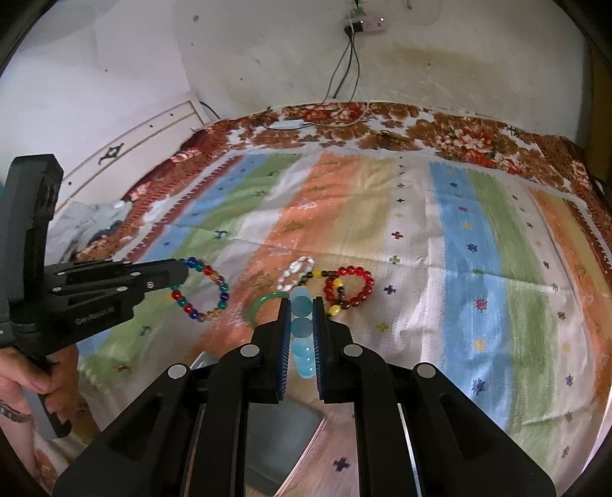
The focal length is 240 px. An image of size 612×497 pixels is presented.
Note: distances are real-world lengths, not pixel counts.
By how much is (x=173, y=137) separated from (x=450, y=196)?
47.63 inches

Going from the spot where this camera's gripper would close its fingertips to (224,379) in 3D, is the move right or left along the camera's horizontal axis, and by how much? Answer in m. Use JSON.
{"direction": "left", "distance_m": 0.026}

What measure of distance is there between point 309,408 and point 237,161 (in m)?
0.78

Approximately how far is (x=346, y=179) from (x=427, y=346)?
0.42 meters

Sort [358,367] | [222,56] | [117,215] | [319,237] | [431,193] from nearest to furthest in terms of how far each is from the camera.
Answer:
1. [358,367]
2. [319,237]
3. [431,193]
4. [117,215]
5. [222,56]

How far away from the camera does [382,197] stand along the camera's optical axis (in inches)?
18.63

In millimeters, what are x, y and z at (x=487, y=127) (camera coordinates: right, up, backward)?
(719, 483, -618)

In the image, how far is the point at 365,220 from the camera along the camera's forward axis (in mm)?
424

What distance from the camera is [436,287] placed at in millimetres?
295

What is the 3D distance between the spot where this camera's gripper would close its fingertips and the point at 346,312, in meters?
0.19

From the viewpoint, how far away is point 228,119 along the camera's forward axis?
1.04 meters

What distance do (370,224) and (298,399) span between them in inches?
12.25

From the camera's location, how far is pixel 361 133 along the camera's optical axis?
0.74m

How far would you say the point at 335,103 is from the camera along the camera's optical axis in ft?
2.91

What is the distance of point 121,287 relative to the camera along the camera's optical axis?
0.347ft

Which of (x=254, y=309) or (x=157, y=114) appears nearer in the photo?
(x=254, y=309)

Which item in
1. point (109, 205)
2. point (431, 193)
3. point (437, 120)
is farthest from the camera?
point (437, 120)

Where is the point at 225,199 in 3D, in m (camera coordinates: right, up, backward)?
(-0.202, 0.129, -0.565)

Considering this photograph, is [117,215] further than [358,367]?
Yes

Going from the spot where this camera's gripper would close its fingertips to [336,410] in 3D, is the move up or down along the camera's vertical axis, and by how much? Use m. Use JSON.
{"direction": "down", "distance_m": 0.135}

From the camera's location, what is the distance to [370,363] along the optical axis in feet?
0.23

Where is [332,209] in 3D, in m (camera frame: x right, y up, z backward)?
(0.054, 0.082, -0.467)

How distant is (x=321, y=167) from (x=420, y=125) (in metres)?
0.46

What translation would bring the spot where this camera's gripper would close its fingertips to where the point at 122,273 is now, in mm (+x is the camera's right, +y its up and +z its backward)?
(-134, 19, -4)

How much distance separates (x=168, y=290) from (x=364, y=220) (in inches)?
15.11

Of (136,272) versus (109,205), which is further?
(109,205)

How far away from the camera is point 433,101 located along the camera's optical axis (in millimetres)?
727
